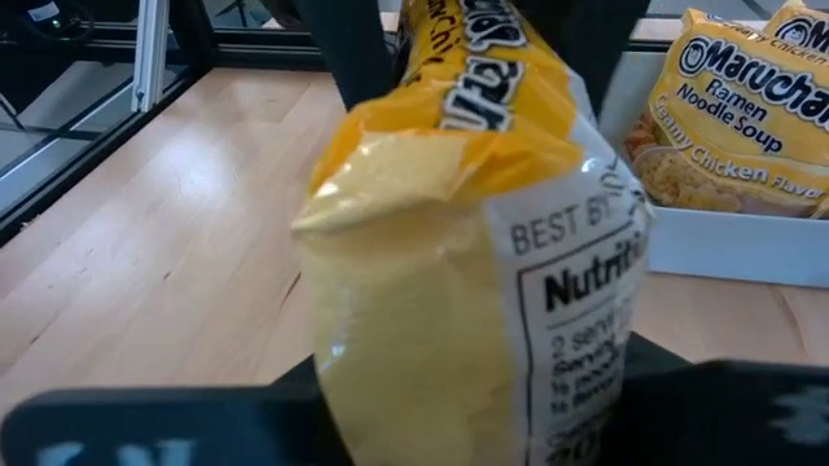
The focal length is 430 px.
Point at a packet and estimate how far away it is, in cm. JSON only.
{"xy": [454, 246], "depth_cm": 5.0}
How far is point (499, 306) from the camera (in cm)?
5.2
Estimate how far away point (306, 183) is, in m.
0.34
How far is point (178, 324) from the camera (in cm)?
25.1
